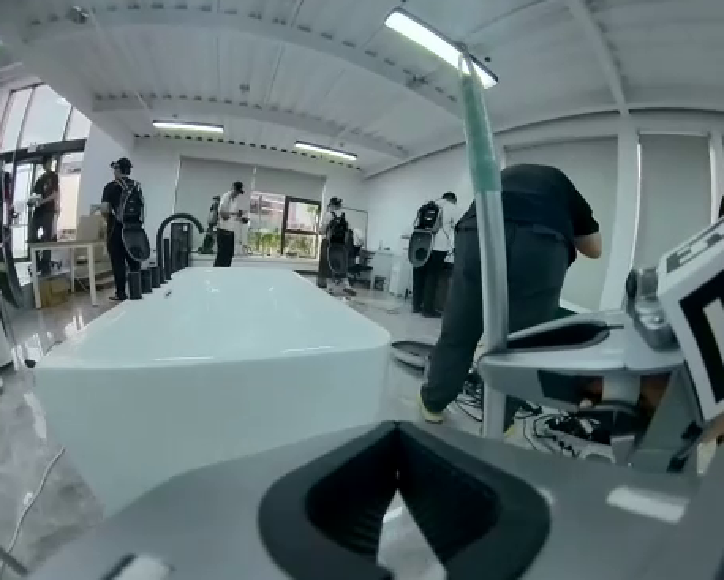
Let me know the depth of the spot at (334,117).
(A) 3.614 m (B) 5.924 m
A

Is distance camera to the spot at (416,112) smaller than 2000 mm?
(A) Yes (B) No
B

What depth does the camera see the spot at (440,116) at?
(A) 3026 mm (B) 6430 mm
A

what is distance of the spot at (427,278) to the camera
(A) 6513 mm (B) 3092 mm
B

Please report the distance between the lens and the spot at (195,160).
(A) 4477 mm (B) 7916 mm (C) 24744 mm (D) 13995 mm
A

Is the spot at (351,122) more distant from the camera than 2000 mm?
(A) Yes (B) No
A

